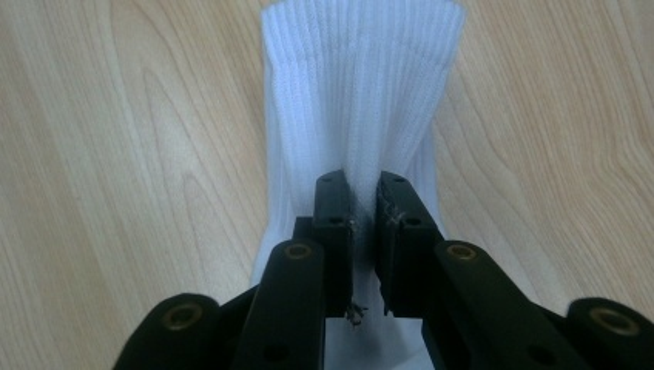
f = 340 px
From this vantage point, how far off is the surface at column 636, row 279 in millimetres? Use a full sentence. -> Along the camera's viewing axis, the surface at column 636, row 279 is 147 millimetres out.
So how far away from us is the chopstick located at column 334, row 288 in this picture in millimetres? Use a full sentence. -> This photo doesn't show any chopstick.
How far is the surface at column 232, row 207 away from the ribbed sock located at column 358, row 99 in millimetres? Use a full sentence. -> The distance separating the surface at column 232, row 207 and the ribbed sock located at column 358, row 99 is roughly 72 millimetres.
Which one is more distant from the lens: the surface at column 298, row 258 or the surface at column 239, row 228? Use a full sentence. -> Between the surface at column 298, row 258 and the surface at column 239, row 228, the one lying at greater depth is the surface at column 239, row 228.
